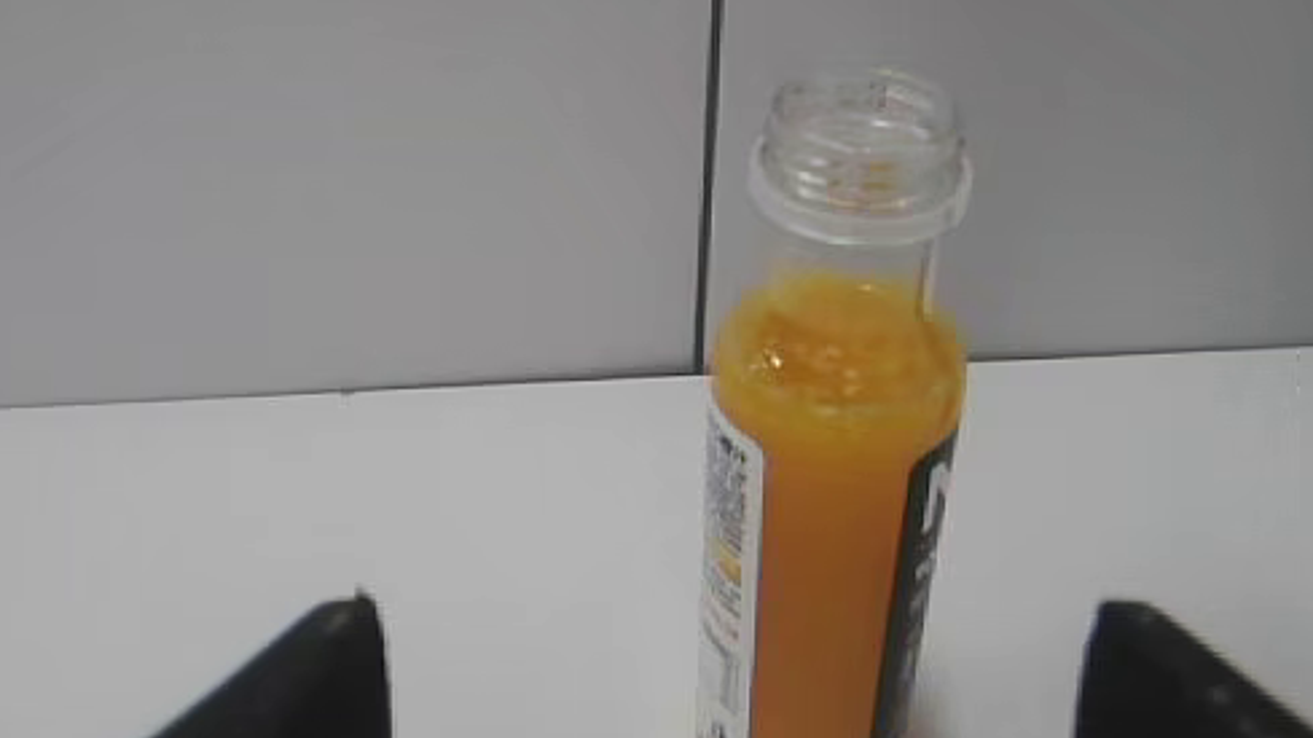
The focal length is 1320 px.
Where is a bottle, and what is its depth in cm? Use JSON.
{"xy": [839, 366], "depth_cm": 24.6}
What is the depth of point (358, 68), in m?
0.39
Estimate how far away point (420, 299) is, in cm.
43.2
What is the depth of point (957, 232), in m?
0.45
